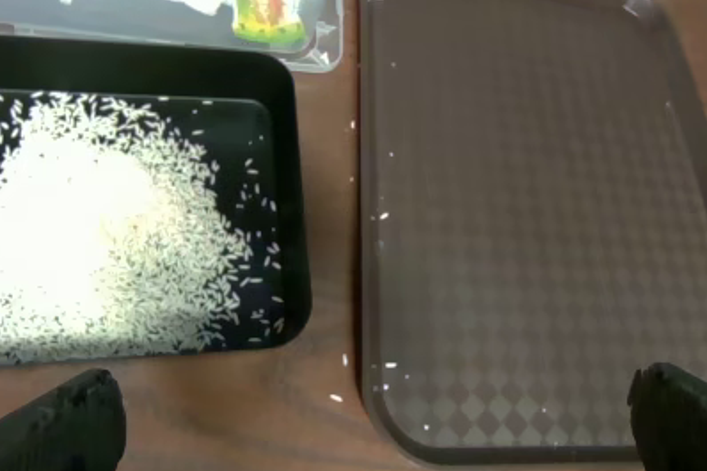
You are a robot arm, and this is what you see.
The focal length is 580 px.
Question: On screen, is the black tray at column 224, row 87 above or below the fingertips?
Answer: above

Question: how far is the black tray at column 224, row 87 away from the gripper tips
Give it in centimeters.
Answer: 32.0

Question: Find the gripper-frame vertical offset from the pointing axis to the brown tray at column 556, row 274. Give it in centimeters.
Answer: 15.2 down

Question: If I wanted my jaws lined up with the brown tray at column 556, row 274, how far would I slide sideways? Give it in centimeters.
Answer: 12.6 right

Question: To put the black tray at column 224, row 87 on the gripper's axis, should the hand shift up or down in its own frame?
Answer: down

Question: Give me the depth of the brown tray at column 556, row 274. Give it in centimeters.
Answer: 39.5

